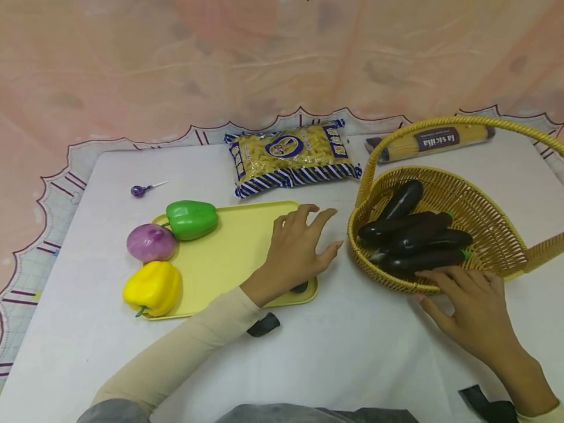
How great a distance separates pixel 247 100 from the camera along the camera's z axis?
560mm

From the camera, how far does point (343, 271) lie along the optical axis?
0.495 meters

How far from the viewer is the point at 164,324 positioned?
1.519 feet

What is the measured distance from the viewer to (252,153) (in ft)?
1.919

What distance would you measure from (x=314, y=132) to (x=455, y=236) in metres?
0.350

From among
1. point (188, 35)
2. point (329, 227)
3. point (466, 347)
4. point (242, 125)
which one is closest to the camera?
point (466, 347)

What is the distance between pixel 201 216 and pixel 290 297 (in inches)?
8.79

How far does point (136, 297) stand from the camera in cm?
42.0

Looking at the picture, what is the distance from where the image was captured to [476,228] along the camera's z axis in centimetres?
49.3

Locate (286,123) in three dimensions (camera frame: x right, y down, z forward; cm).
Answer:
(1.0, -21.5, 62.5)

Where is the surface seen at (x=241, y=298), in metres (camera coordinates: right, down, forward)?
(-0.052, 0.123, 0.360)

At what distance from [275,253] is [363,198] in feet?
0.596

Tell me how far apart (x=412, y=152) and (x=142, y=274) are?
22.91 inches

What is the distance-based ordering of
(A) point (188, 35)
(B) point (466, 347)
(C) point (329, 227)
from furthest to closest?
(C) point (329, 227)
(A) point (188, 35)
(B) point (466, 347)

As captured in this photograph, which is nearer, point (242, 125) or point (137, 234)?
point (137, 234)

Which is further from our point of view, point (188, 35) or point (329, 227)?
point (329, 227)

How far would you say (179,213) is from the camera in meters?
0.499

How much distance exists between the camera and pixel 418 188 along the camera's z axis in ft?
1.679

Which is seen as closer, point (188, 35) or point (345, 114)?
point (188, 35)

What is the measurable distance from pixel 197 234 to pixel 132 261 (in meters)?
0.137

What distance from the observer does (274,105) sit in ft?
1.898

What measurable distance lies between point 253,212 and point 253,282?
21.5 centimetres

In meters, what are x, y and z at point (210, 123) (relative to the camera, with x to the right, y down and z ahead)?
(-0.157, -0.213, 0.617)
